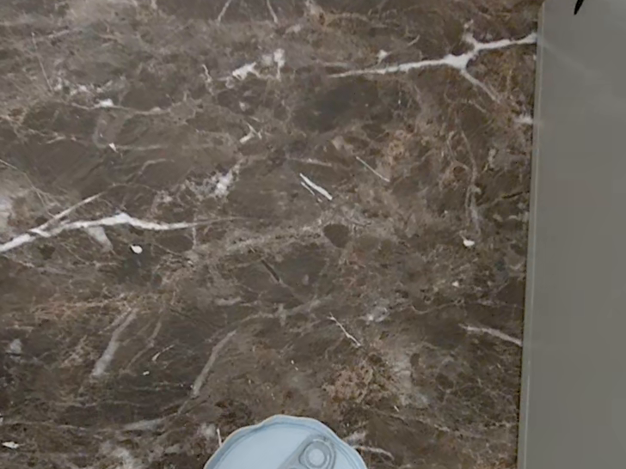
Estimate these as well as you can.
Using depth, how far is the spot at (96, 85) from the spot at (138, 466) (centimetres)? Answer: About 24.0 cm.
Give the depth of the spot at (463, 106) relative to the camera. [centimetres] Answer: About 43.8 cm.
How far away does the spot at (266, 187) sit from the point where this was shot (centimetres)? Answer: About 37.7 cm.
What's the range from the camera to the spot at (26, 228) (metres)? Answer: About 0.337 m.
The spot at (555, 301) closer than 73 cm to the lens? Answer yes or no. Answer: Yes.
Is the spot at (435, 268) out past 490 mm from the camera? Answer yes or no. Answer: No.
